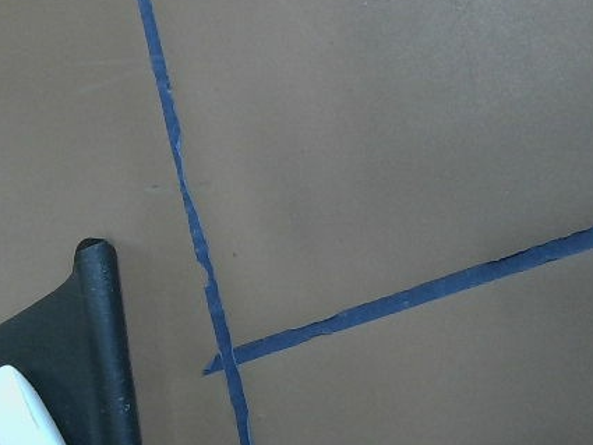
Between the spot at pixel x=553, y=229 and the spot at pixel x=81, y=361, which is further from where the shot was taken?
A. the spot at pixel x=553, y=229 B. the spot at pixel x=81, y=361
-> B
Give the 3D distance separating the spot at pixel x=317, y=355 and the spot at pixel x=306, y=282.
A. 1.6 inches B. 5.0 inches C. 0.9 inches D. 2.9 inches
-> A
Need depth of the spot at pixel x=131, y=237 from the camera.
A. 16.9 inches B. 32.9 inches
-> A
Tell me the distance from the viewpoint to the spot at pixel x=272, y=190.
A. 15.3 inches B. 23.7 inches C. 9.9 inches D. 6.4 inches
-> A
